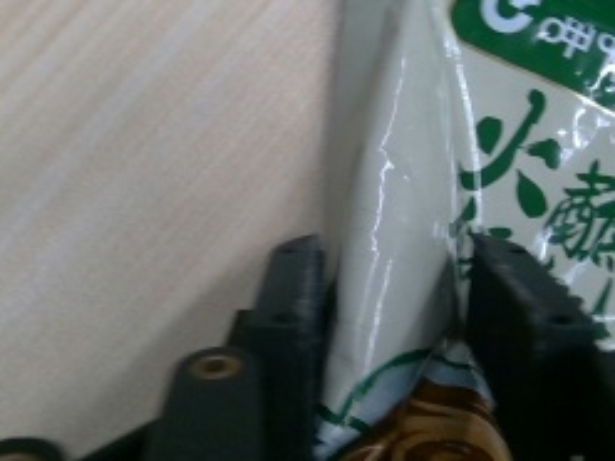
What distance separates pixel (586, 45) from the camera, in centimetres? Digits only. 11
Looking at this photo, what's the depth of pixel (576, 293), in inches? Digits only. 4
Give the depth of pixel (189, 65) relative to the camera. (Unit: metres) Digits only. 0.12
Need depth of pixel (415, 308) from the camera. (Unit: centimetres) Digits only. 9
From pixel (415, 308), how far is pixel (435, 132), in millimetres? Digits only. 33
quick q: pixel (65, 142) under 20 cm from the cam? Yes
